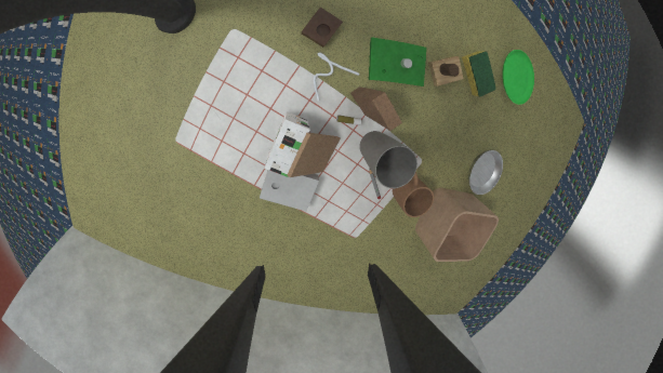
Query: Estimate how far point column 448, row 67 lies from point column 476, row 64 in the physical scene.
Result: 10.1 cm.
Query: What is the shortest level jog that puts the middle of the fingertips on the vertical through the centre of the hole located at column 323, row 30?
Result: 20.8 cm.
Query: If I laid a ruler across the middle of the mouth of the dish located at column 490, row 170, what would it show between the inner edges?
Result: 13.3 cm.
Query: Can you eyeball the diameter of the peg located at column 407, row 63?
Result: 1.9 cm.
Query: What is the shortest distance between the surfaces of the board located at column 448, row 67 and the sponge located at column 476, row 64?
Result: 1.9 cm.
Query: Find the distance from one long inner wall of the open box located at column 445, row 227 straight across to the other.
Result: 14.7 cm.
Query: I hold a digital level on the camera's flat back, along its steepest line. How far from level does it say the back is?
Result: 28 deg.
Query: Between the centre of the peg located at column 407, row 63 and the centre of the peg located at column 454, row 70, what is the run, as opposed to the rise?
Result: 9.8 cm.
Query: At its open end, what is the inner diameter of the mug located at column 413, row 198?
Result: 7.4 cm.
